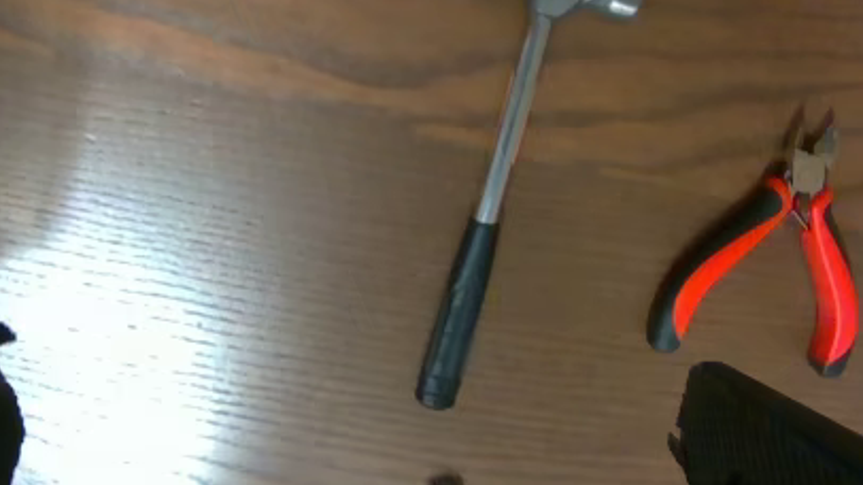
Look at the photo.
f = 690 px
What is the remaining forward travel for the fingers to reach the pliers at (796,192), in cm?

17.0 centimeters

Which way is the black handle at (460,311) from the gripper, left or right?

right

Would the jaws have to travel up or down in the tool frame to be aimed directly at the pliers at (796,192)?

down

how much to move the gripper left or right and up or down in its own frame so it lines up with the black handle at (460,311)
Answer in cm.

right by 4.5 centimeters, down by 9.3 centimeters

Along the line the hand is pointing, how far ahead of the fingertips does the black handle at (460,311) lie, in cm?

15.1 centimeters

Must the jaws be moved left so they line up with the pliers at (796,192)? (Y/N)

N

